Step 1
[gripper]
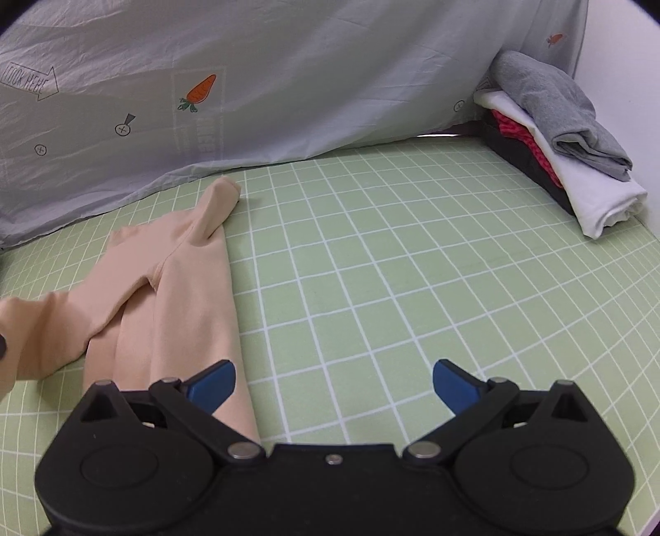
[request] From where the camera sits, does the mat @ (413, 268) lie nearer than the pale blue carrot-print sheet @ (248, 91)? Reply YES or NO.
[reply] YES
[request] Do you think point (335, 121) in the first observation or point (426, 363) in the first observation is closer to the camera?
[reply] point (426, 363) in the first observation
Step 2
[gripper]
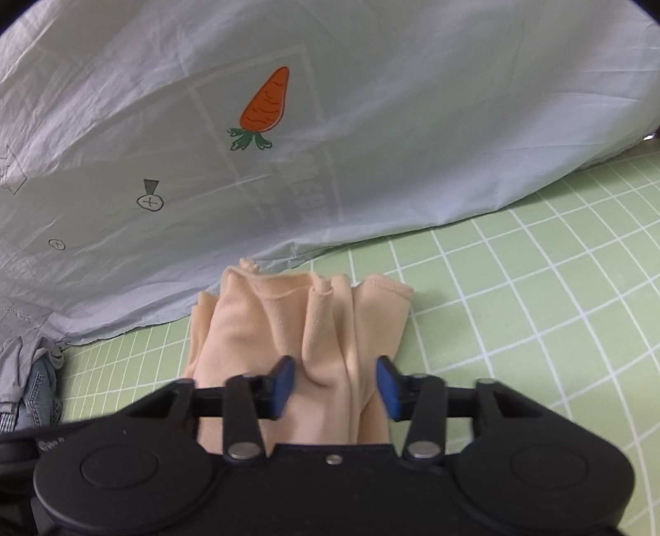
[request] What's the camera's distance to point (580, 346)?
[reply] approximately 14.4cm
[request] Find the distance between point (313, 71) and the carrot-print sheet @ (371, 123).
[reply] approximately 5.7cm
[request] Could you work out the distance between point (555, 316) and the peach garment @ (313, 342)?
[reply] approximately 15.5cm
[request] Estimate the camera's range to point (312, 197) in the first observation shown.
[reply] approximately 38.6cm
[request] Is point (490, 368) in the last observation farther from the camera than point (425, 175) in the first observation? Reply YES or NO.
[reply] NO
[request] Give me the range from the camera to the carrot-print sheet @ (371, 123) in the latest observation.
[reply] approximately 19.8cm
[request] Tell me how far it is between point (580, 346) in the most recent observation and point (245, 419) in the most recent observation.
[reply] approximately 18.8cm
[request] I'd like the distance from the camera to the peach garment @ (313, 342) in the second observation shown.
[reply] approximately 13.7cm
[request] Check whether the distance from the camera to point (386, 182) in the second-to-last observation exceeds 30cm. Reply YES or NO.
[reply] YES
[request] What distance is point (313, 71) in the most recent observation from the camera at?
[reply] approximately 16.2cm
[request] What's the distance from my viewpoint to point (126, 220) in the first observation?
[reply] approximately 38.2cm
